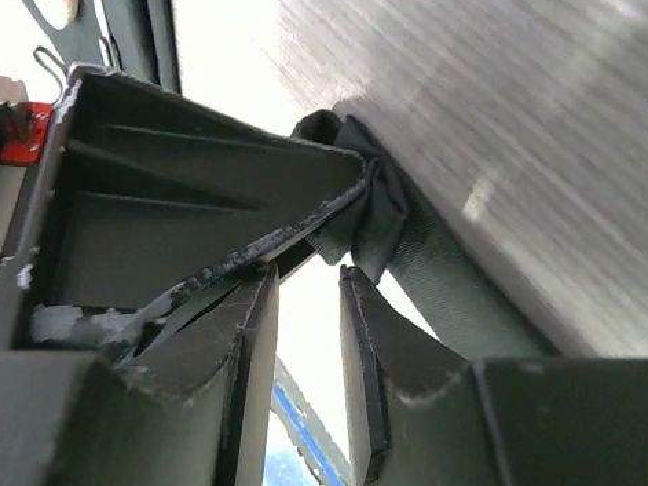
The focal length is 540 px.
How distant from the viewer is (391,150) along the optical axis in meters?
0.151

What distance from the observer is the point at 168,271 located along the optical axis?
12.0 cm

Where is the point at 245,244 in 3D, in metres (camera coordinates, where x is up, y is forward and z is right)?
(0.000, 0.128, -0.019)

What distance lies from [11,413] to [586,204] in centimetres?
10.3

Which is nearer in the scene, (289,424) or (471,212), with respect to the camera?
(471,212)

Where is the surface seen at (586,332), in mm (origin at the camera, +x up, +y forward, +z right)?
(-20, 122, 59)

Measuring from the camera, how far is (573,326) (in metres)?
0.124

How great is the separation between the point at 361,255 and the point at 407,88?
0.058 metres

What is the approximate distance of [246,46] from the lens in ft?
0.644

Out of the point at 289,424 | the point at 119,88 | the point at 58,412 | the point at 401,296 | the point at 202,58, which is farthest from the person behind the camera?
the point at 289,424

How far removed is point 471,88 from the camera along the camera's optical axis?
116 millimetres

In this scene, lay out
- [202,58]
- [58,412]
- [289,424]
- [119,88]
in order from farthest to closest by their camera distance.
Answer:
1. [289,424]
2. [202,58]
3. [119,88]
4. [58,412]

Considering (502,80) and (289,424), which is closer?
(502,80)

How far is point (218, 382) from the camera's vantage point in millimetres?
69

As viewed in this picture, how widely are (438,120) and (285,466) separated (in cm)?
48.4

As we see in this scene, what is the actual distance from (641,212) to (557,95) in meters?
0.026

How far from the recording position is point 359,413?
3.52 inches

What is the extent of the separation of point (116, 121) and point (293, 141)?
46mm

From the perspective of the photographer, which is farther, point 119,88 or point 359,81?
point 359,81

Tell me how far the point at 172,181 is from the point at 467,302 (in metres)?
0.085

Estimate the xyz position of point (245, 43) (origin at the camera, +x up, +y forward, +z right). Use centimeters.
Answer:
(7.4, 19.6, -2.9)

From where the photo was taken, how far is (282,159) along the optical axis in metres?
0.145

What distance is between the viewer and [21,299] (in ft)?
0.308
